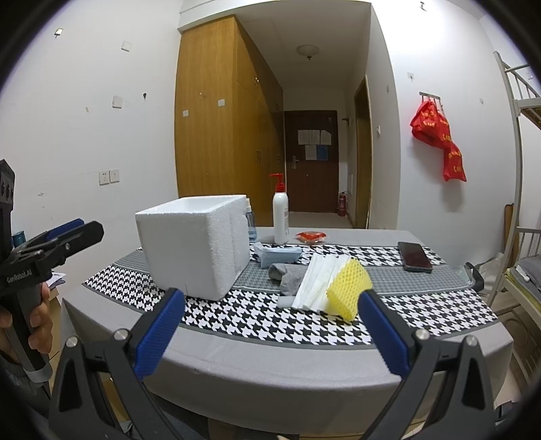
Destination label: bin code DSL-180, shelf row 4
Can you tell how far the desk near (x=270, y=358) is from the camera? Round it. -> 9 inches.
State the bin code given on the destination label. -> DSL-180
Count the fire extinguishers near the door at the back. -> There is one fire extinguisher.
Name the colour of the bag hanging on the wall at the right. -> Red
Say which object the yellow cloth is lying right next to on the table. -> The yellow cloth is lying next to a white cloth.
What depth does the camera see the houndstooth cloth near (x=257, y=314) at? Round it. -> 12 inches.
